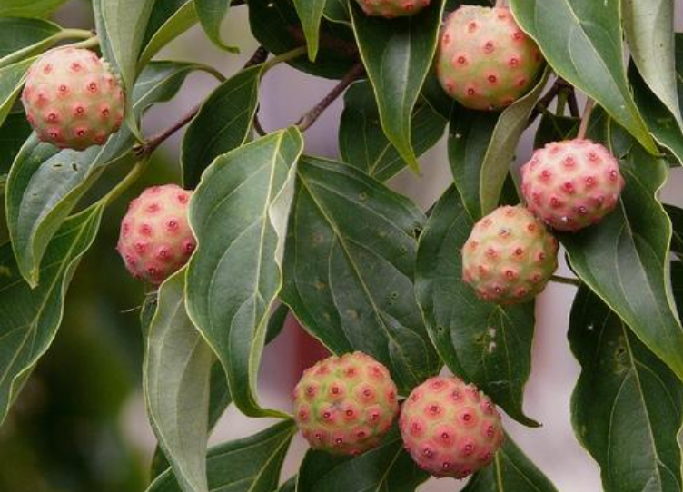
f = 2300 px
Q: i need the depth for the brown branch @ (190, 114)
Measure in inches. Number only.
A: 20.7
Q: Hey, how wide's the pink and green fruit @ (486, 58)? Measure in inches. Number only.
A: 0.9
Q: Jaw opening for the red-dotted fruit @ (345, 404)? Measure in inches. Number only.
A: 0.9
